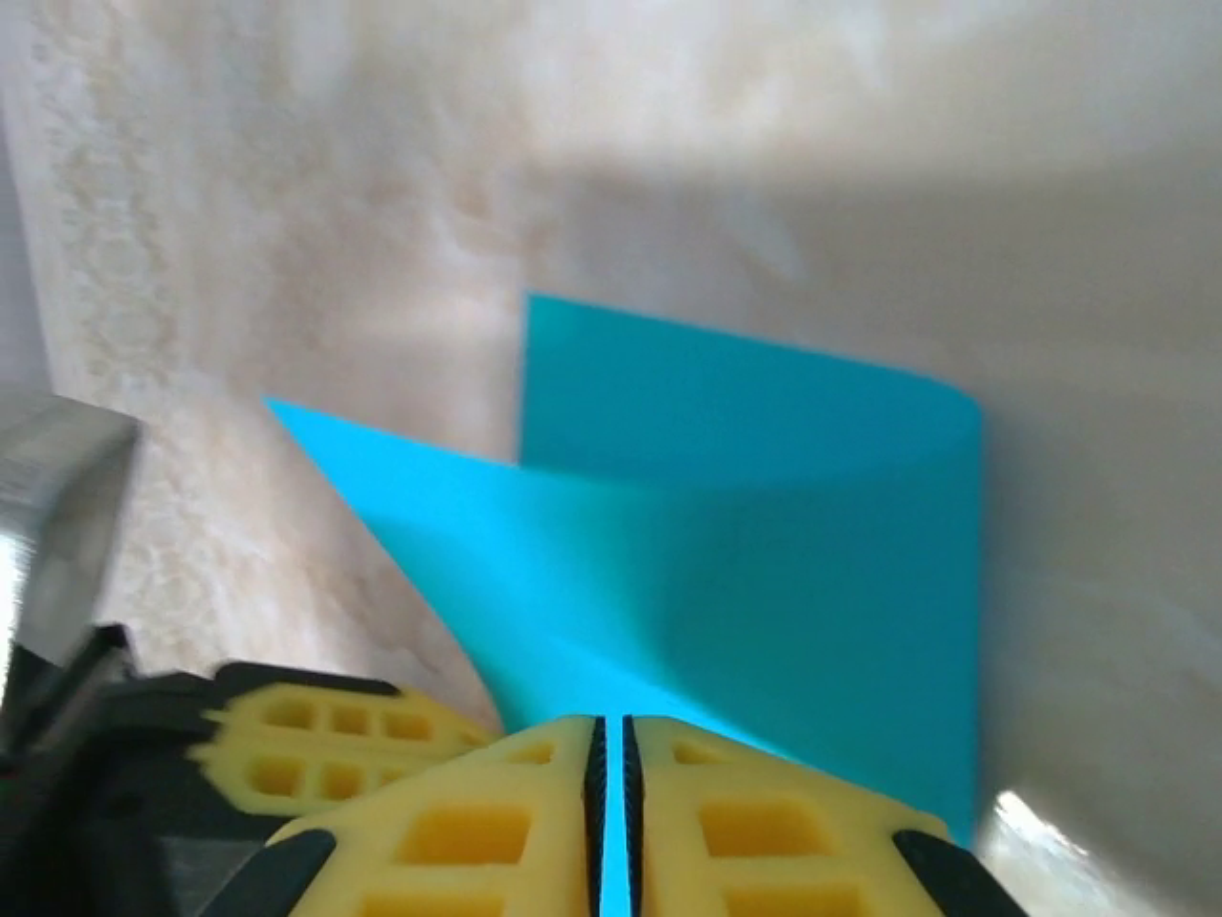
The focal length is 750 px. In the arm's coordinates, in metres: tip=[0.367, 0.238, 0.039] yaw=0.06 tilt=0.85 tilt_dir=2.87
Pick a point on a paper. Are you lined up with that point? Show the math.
Paper: at (728, 543)
Going straight down, the gripper lands at: (743, 682)
Offset right in the image ≈ -0.004 m
Offset up in the image ≈ 0.020 m
Image right, in the arm's axes = (cos(yaw), sin(yaw)) = (cos(0.06), sin(0.06)) = (0.998, 0.060)
Image up, in the arm's axes = (-sin(yaw), cos(yaw)) = (-0.060, 0.998)
Move = offset right × image right + offset up × image up = -0.004 × (0.998, 0.060) + 0.020 × (-0.060, 0.998) = (-0.005, 0.020) m
Target = tip + move = (0.367, 0.238) + (-0.005, 0.020) = (0.362, 0.258) m
Distance to move = √((-0.005)² + 0.020²) = 0.021 m
Lined up (within 0.02 m)? 0.021 ≥ 0.02, so no
